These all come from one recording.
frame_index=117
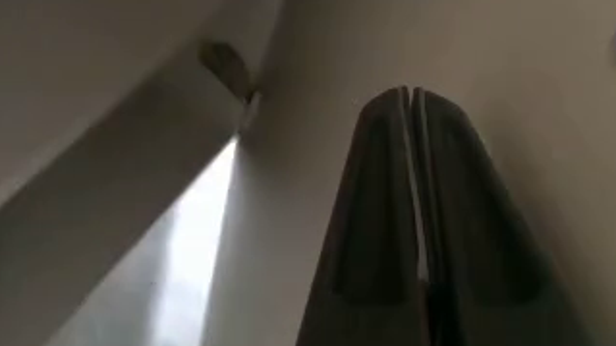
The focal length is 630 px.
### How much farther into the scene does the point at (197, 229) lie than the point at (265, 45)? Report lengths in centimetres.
18.4

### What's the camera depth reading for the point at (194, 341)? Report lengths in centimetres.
72.5

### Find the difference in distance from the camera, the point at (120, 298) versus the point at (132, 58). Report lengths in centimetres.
33.1

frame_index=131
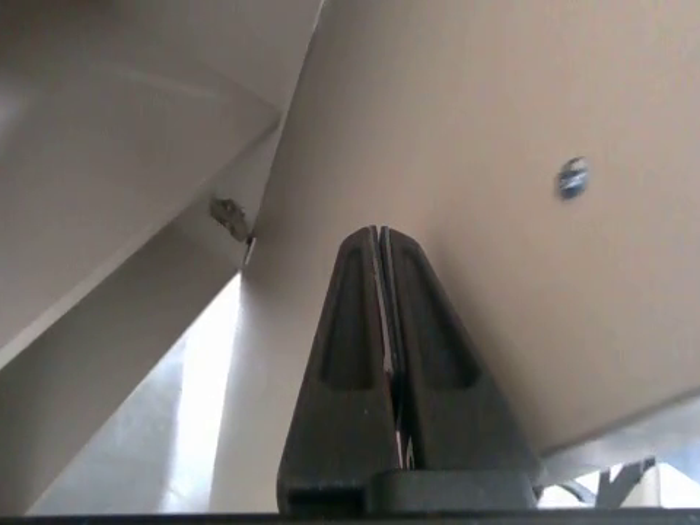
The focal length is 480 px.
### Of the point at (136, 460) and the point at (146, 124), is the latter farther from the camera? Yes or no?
No

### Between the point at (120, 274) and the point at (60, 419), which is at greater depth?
point at (120, 274)

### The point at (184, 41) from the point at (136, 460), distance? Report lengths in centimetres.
51.3

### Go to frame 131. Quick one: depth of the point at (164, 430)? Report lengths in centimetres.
65.0

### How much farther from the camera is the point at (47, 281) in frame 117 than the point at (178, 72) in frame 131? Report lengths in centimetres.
11.9

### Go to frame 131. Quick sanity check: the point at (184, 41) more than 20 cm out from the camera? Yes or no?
Yes

